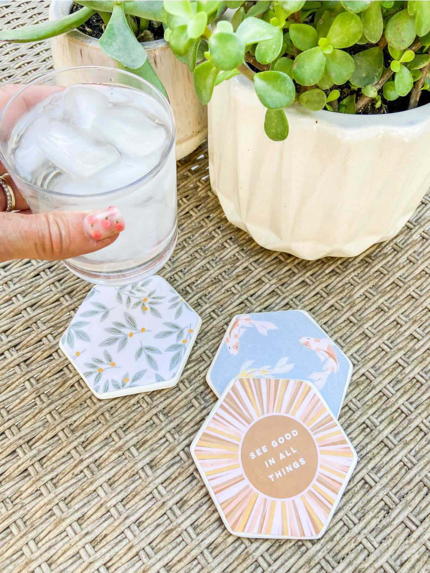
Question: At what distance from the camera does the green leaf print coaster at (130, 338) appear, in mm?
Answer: Approx. 539 millimeters.

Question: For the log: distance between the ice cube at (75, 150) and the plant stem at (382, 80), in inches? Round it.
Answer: Approx. 8 inches.

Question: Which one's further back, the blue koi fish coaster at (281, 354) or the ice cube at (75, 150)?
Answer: The blue koi fish coaster.

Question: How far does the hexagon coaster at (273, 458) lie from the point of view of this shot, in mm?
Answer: Approx. 491 millimeters.

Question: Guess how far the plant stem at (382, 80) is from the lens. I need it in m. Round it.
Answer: Approx. 0.48 meters.

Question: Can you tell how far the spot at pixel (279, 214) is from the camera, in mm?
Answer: Approx. 539 millimeters.

